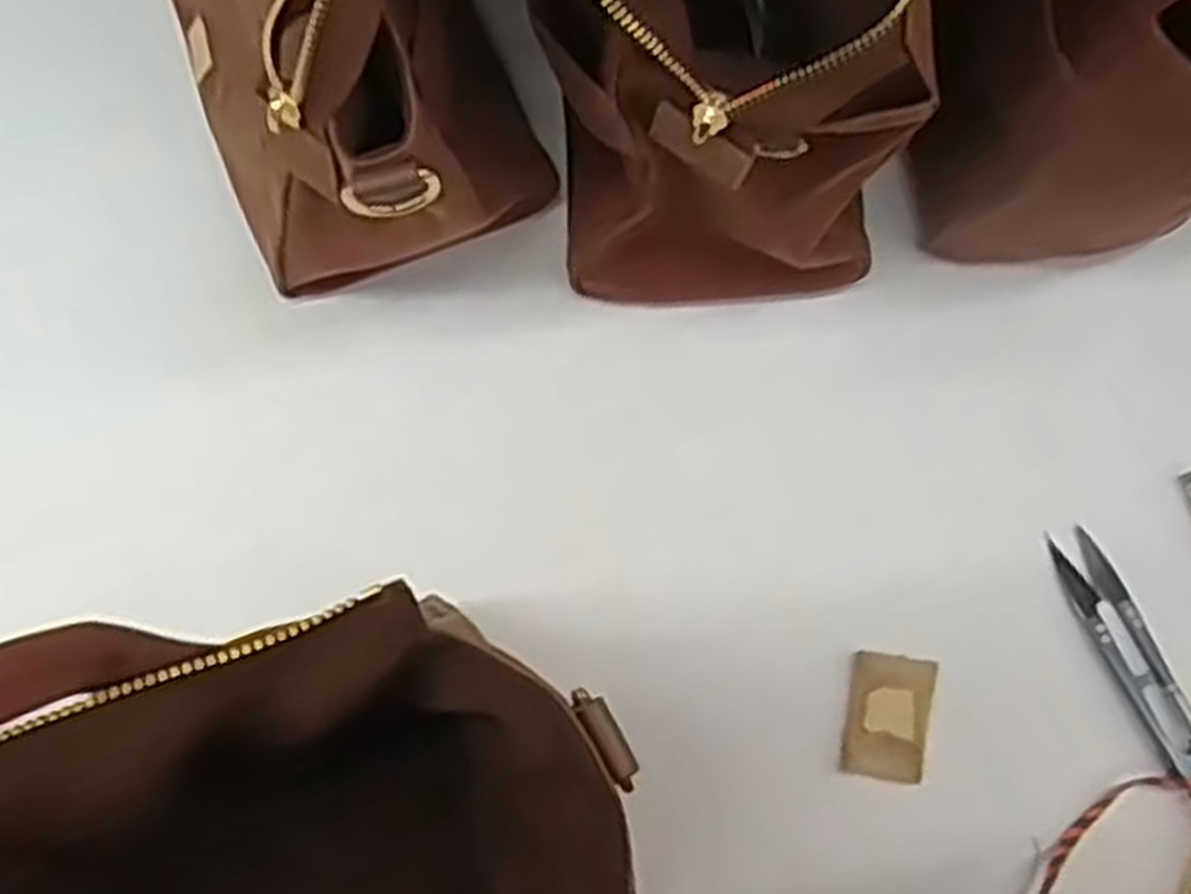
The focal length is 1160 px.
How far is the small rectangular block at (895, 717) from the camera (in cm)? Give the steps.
Edge pixels: (896, 654), (878, 779)
True size ≈ 4.9 cm
Size in pixels = sqrt((896 - 878)^2 + (779 - 654)^2) = 126 px
Distance = focal length * true size / size in pixels = 1160 * 4.9 / 126 = 45.1 cm
